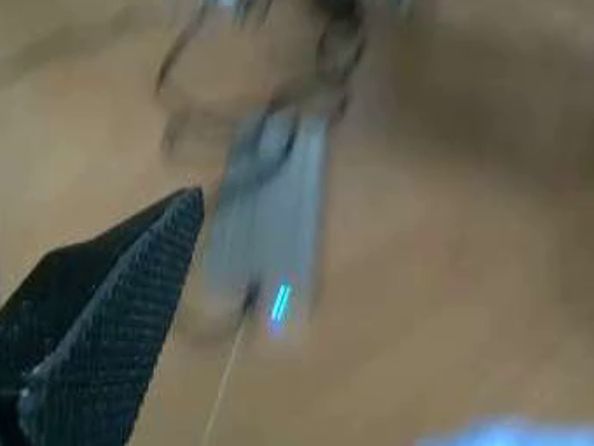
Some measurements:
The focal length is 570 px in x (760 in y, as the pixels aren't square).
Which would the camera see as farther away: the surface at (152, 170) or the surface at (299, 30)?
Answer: the surface at (299, 30)
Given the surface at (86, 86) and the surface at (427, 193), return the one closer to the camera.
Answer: the surface at (427, 193)
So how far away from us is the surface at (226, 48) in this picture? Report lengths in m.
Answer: 1.116 meters
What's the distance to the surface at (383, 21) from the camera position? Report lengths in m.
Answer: 1.208 meters
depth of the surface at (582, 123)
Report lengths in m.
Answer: 1.000 meters
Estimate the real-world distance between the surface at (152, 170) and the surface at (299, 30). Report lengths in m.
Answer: 0.427 meters
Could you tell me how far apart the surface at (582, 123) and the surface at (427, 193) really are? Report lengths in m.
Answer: 0.375 meters
